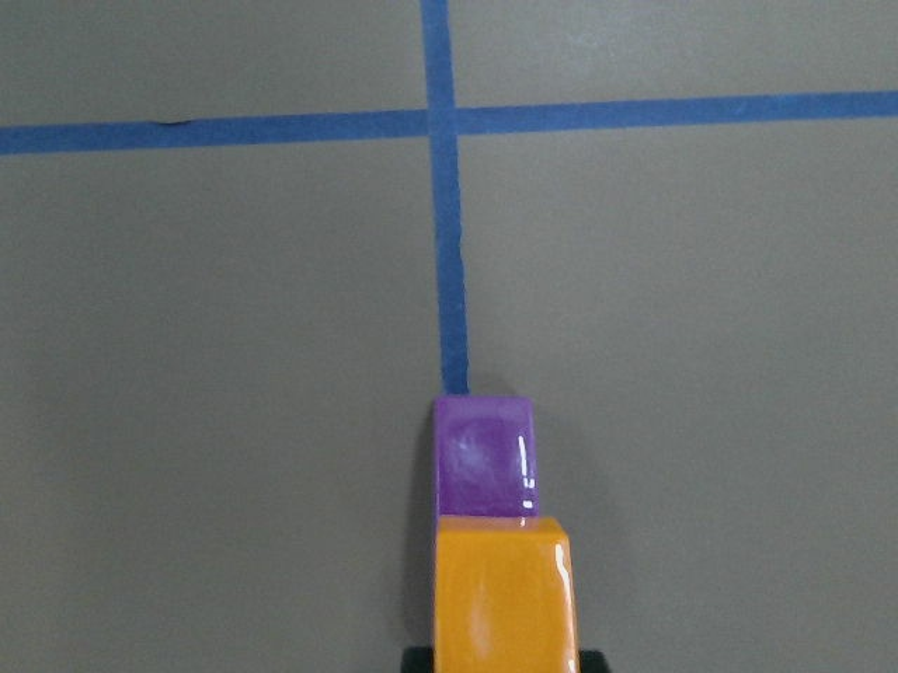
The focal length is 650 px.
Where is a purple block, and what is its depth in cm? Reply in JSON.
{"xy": [481, 454], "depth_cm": 19.2}
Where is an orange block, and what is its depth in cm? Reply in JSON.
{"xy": [504, 596], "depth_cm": 14.8}
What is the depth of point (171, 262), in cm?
22.5
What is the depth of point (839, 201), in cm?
23.4
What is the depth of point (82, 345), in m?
0.222
